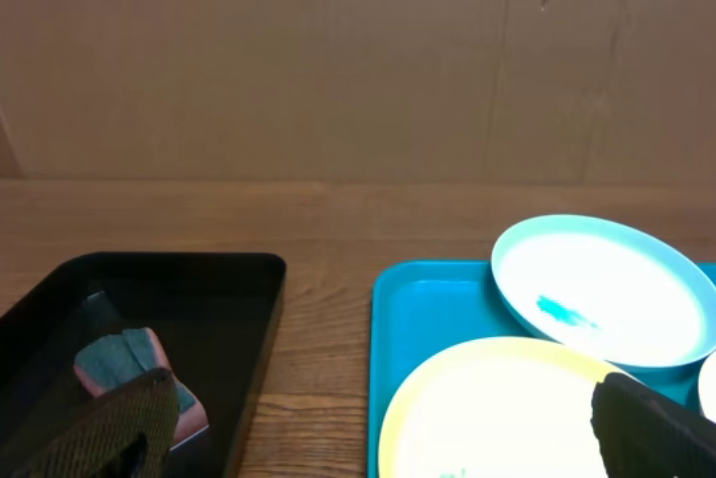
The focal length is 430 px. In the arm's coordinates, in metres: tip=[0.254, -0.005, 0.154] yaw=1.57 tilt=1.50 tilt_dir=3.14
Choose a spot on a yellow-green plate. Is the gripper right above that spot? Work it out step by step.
Yellow-green plate: pixel (493, 412)
Going straight down, the gripper lands: below the image
Error right in the image: about 0.078 m
Error up in the image: about 0.124 m
Image right, in the arm's axes = (cos(yaw), sin(yaw)) = (cos(1.57), sin(1.57)) = (0.001, 1.000)
Image up, in the arm's axes = (-sin(yaw), cos(yaw)) = (-1.000, 0.001)
Move = error right * image right + error up * image up = 0.078 * (0.001, 1.000) + 0.124 * (-1.000, 0.001) = (-0.124, 0.078) m
Goal = tip + move = (0.254, -0.005) + (-0.124, 0.078) = (0.130, 0.073) m
Length of the move = sqrt((-0.124)^2 + 0.078^2) = 0.146 m
Lined up (within 0.02 m)? 0.146 >= 0.02, so no
